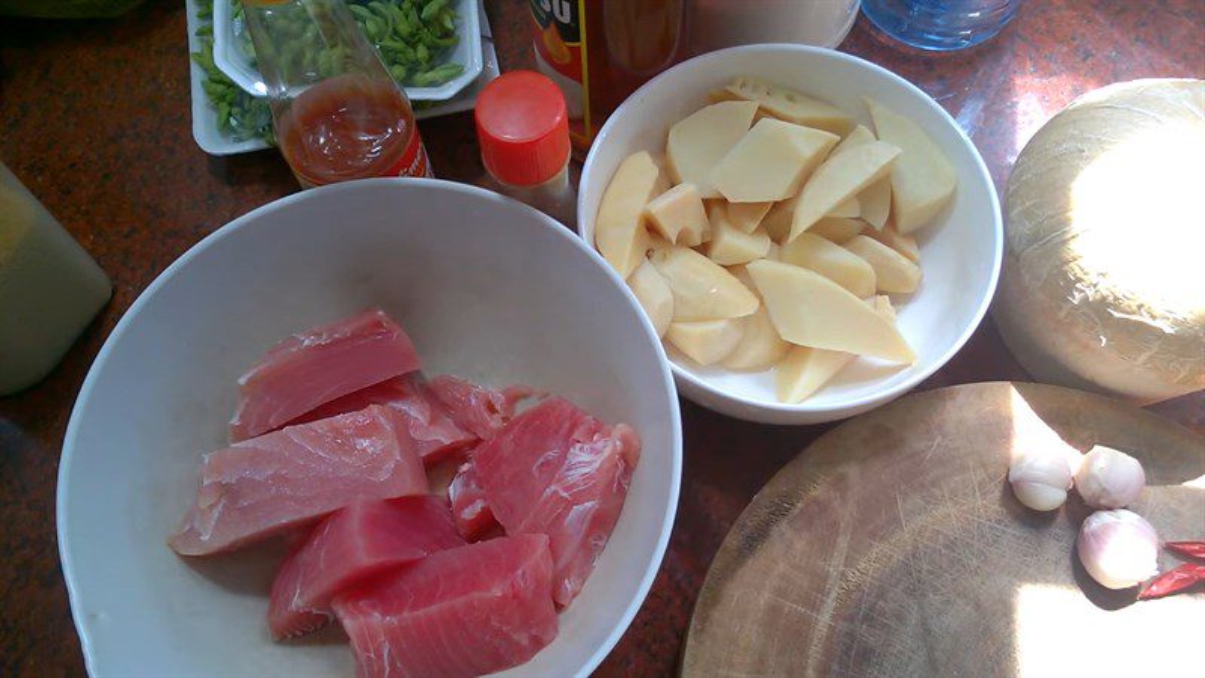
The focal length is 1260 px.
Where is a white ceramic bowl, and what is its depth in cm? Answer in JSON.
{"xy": [942, 240], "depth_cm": 61.8}
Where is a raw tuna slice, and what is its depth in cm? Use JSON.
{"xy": [298, 478], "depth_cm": 52.7}
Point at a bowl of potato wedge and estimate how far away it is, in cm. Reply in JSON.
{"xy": [794, 228], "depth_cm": 59.4}
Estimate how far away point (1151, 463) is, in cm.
58.1
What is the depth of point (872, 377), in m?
0.58
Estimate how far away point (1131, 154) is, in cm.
58.2
